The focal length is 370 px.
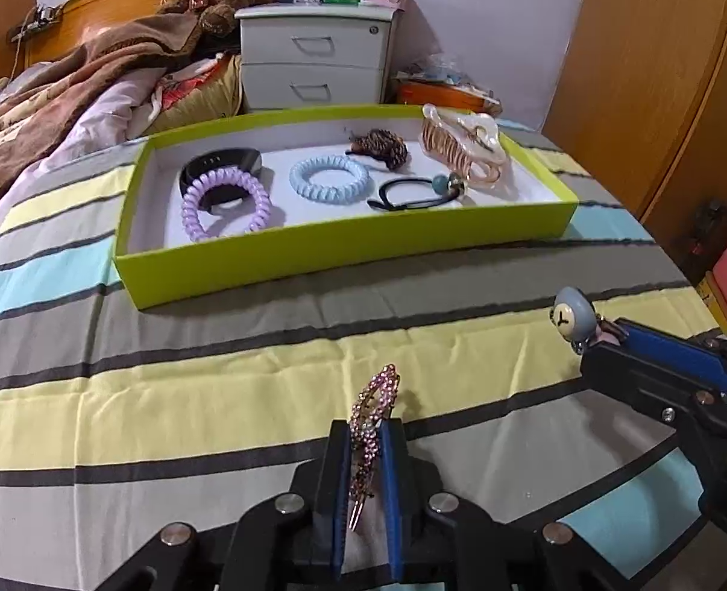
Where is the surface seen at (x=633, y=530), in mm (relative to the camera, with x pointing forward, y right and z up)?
(108, 123, -101)

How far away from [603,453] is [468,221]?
0.453ft

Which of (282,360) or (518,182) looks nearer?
(282,360)

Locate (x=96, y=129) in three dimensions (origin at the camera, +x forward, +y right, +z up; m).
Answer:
(0.455, -0.441, 0.291)

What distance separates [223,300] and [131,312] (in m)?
0.050

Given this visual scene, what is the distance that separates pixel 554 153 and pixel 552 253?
8.11 inches

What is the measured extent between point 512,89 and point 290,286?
1417 millimetres

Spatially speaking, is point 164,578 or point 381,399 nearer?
point 164,578

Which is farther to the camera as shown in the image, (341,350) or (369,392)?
(341,350)

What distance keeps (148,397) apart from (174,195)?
0.498 feet

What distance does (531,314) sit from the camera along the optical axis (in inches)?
7.32

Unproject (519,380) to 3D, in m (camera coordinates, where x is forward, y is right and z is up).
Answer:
(0.157, 0.072, -0.038)

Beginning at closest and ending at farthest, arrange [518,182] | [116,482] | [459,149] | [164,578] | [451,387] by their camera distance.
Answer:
[164,578] < [116,482] < [451,387] < [459,149] < [518,182]

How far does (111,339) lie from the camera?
0.486 feet

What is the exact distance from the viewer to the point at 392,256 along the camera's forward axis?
199 mm

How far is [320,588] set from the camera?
3.69 inches

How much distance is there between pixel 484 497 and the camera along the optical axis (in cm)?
12.0

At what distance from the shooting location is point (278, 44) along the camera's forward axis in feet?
2.596

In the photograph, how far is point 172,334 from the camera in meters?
0.155

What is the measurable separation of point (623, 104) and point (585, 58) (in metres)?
0.356

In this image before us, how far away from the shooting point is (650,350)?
10.9cm

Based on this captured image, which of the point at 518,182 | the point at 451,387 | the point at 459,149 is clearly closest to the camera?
the point at 451,387

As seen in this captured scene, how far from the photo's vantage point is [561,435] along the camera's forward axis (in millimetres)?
140
